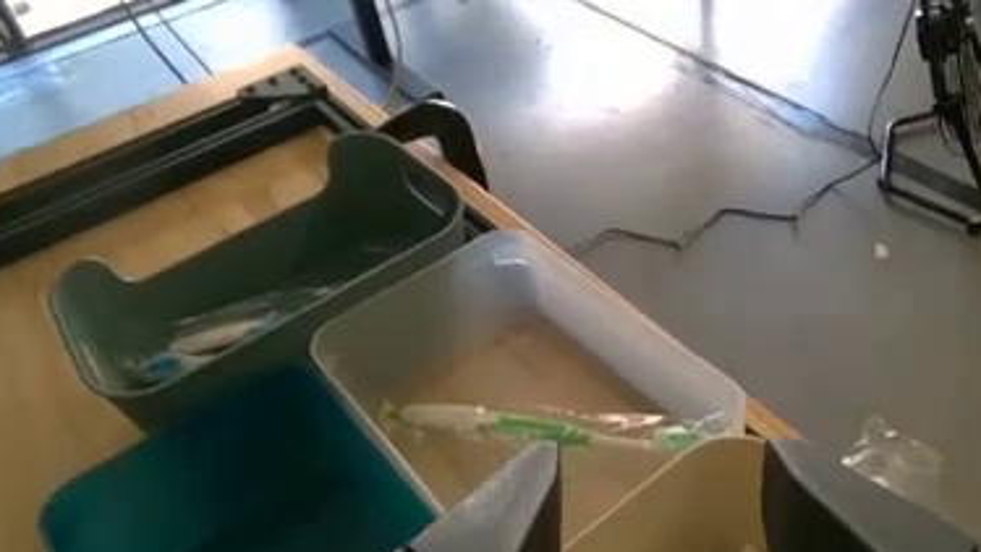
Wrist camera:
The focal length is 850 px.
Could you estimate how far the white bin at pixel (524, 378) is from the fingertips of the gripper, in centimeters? Right now, the white bin at pixel (524, 378) is 35.2 centimeters from the gripper tips.
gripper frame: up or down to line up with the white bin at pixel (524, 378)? To aim directly at the white bin at pixel (524, 378), the end effector must shift, in its own frame, down.
